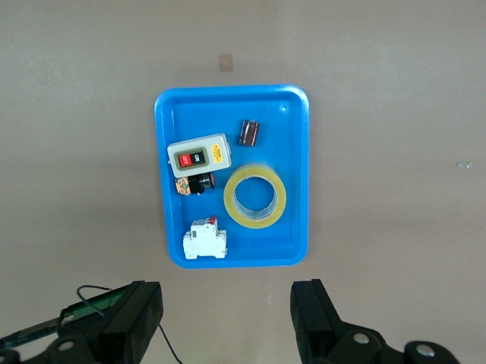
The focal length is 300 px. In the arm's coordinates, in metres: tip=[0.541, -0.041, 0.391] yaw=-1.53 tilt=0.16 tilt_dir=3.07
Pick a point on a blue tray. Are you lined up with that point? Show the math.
Blue tray: at (187, 113)
Spot straight below the gripper: (242, 172)
Offset right in the image: about -0.098 m
Offset up in the image: about 0.100 m
Image right, in the arm's axes = (cos(yaw), sin(yaw)) = (cos(-1.53), sin(-1.53)) = (0.041, -0.999)
Image up, in the arm's axes = (-sin(yaw), cos(yaw)) = (0.999, 0.041)
Move = offset right * image right + offset up * image up = -0.098 * (0.041, -0.999) + 0.100 * (0.999, 0.041) = (0.096, 0.102) m
Target = tip + move = (0.541, -0.041) + (0.096, 0.102) = (0.637, 0.061) m
Length of the move = sqrt(0.096^2 + 0.102^2) = 0.140 m
Lined up (within 0.02 m)? 0.140 >= 0.02, so no
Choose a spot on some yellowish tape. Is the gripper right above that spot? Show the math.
Yellowish tape: at (252, 219)
Spot straight below the gripper: (242, 172)
Offset right in the image: about 0.015 m
Offset up in the image: about -0.087 m
Image right, in the arm's axes = (cos(yaw), sin(yaw)) = (cos(-1.53), sin(-1.53)) = (0.041, -0.999)
Image up, in the arm's axes = (-sin(yaw), cos(yaw)) = (0.999, 0.041)
Move = offset right * image right + offset up * image up = 0.015 * (0.041, -0.999) + (-0.087) * (0.999, 0.041) = (-0.086, -0.019) m
Target = tip + move = (0.541, -0.041) + (-0.086, -0.019) = (0.455, -0.060) m
Length of the move = sqrt((-0.086)^2 + (-0.019)^2) = 0.088 m
Lined up (within 0.02 m)? 0.088 >= 0.02, so no
